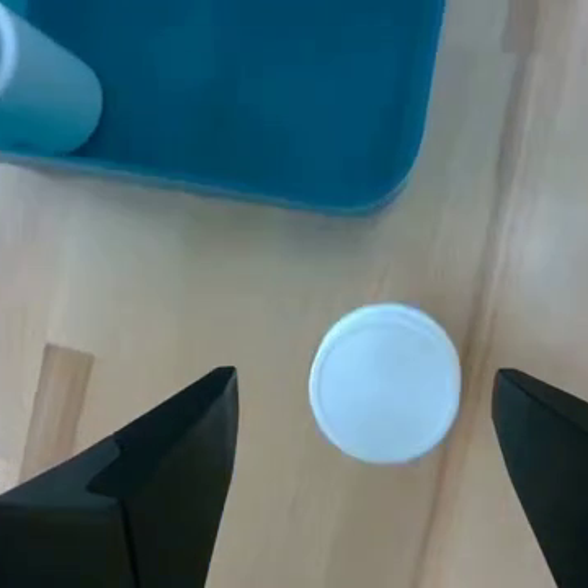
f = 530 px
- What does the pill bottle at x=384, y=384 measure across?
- Something like 3.6cm.
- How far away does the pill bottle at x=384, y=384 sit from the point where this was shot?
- Looks like 12.6cm.
